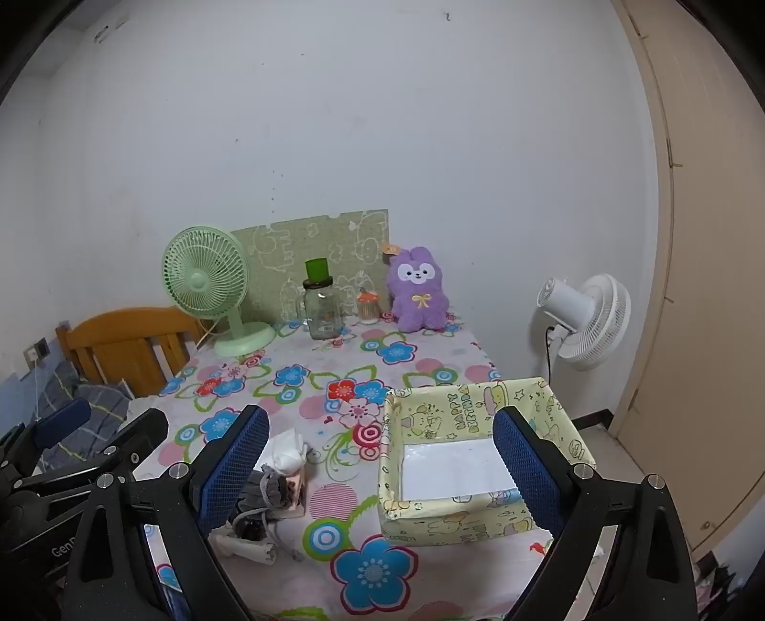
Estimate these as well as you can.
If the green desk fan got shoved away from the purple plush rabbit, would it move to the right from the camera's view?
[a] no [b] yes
[a]

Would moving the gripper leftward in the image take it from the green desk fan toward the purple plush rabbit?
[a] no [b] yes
[a]

